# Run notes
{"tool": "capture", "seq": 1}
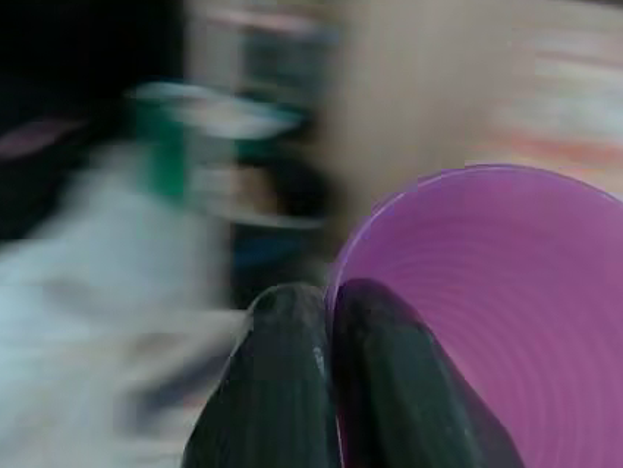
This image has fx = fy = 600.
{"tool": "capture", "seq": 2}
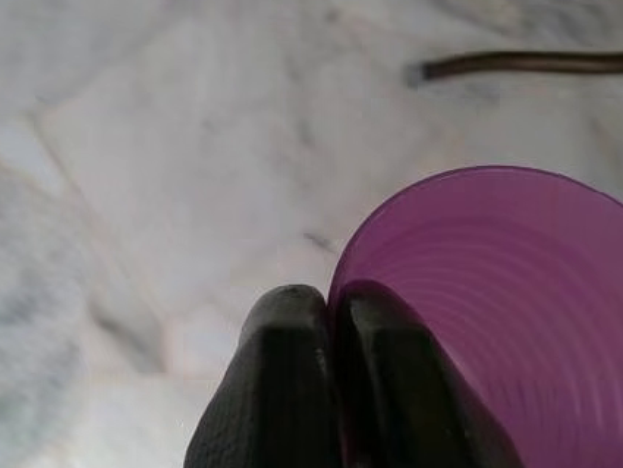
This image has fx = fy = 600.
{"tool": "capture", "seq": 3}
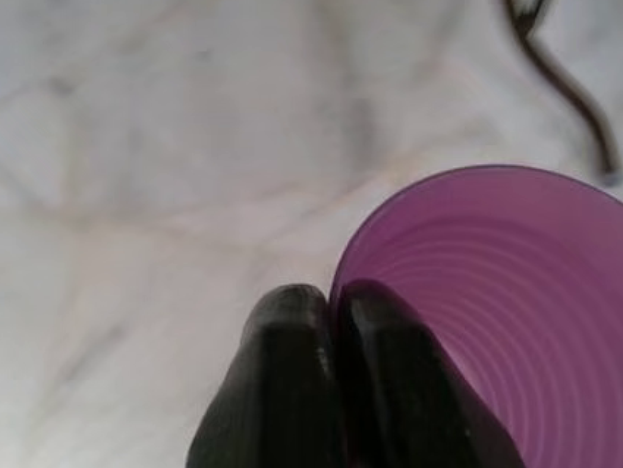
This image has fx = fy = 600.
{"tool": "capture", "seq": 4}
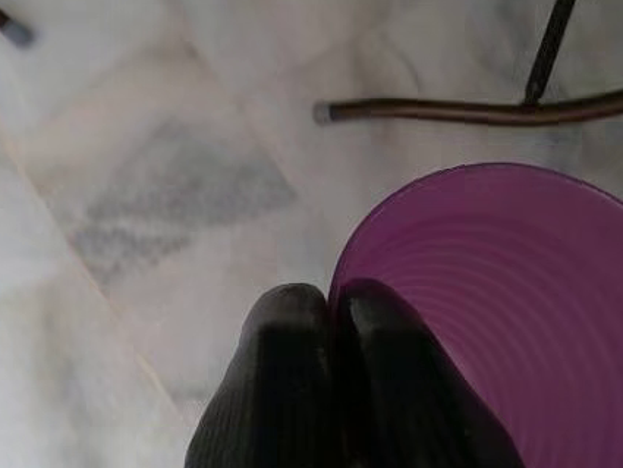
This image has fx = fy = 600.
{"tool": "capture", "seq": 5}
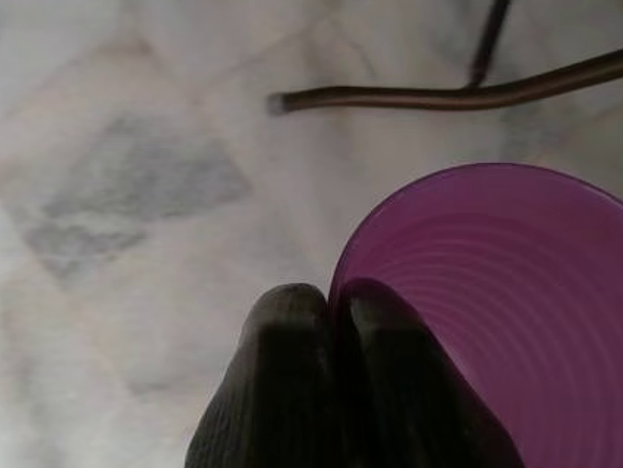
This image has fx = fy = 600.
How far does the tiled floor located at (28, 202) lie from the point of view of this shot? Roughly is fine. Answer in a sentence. From the viewpoint of this photo, the tiled floor located at (28, 202) is 690 millimetres away.
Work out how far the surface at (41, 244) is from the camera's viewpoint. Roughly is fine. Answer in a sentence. Judging by eye, the surface at (41, 244) is 680 millimetres from the camera.
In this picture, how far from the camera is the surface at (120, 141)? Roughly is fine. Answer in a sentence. Looking through the camera, the surface at (120, 141) is about 723 millimetres away.
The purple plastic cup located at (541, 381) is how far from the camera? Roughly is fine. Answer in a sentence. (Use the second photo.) In camera coordinates, the purple plastic cup located at (541, 381) has a depth of 132 millimetres.
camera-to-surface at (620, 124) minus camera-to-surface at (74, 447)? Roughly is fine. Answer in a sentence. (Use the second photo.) The depth of the surface at (620, 124) exceeds that of the surface at (74, 447) by 108 millimetres.
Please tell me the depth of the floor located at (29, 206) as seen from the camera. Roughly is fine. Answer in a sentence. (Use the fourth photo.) From the lens, the floor located at (29, 206) is about 688 millimetres away.
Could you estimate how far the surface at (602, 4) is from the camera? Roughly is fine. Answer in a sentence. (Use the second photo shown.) The distance between the lens and the surface at (602, 4) is 800 millimetres.
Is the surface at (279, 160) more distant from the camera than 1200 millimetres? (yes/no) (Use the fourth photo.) No
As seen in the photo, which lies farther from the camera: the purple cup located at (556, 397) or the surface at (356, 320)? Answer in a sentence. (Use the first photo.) Out of the purple cup located at (556, 397) and the surface at (356, 320), the one further from the camera is the purple cup located at (556, 397).
